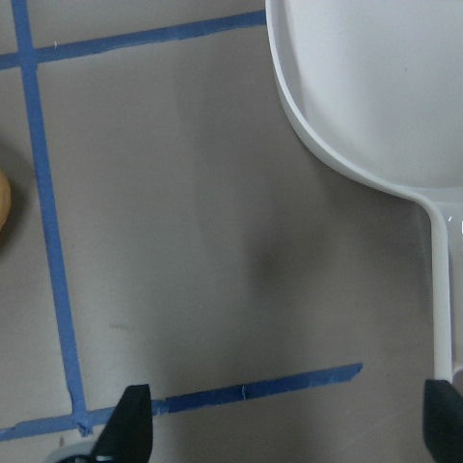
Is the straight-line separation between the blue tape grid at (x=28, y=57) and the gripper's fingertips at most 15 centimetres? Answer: No.
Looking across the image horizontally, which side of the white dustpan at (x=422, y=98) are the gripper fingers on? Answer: left
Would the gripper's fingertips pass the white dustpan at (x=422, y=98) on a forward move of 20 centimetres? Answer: Yes.
